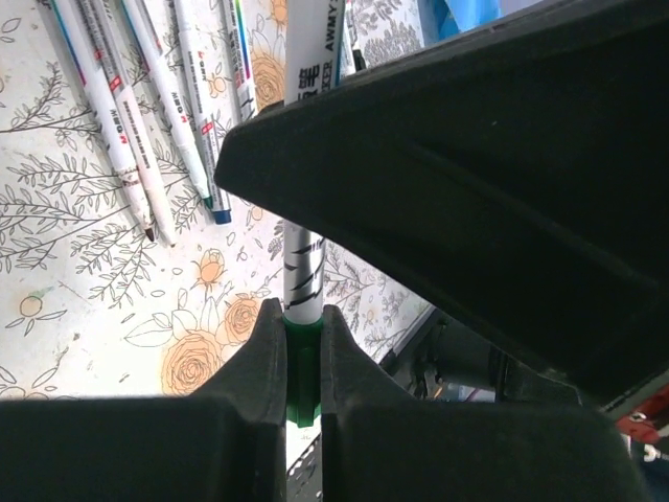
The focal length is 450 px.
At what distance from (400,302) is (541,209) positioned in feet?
1.115

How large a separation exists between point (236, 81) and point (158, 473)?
0.830ft

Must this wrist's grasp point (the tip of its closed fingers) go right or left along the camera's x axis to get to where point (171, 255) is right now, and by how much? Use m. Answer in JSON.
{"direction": "left", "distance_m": 0.075}

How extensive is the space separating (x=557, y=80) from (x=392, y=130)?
1.05 inches

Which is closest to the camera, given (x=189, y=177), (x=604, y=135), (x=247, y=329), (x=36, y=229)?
(x=604, y=135)

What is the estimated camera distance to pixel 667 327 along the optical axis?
0.071 meters

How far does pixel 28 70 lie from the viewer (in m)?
0.174

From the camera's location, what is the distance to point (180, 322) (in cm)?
23.2

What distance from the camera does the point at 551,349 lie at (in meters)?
0.085

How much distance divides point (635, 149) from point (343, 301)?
281mm

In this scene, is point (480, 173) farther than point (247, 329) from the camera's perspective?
No

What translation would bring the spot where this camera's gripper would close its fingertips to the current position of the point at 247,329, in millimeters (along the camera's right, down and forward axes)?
(-44, 27, 120)

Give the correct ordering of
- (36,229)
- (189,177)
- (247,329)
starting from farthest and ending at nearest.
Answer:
(247,329)
(189,177)
(36,229)

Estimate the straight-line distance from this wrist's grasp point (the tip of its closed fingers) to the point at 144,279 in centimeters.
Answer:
10.8

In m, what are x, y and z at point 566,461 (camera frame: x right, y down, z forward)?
(0.017, 0.015, 0.032)

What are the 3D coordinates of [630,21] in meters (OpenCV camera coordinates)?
(0.039, -0.030, 0.061)

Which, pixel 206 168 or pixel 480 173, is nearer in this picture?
pixel 480 173

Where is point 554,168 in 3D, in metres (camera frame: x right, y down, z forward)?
(0.037, -0.014, 0.077)

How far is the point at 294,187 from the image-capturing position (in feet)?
0.295

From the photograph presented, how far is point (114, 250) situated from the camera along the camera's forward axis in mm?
203

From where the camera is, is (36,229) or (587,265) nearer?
(587,265)

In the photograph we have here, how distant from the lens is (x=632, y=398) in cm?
7.4

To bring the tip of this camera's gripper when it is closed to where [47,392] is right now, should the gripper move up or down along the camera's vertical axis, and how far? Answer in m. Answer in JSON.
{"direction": "down", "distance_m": 0.039}

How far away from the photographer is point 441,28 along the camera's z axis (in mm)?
454

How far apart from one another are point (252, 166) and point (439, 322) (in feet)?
1.276

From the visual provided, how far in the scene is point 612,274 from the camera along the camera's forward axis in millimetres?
77

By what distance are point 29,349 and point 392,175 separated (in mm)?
171
